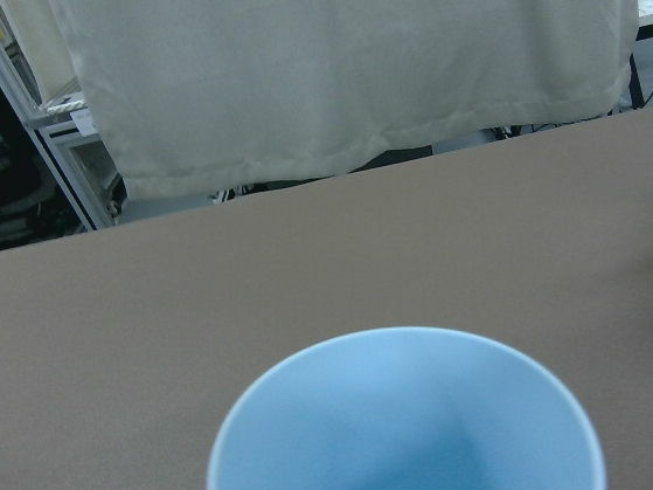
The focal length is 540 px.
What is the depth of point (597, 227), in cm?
38.1
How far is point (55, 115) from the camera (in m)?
1.075
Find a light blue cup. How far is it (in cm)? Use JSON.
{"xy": [409, 428], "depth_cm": 16.8}
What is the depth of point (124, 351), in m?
0.384
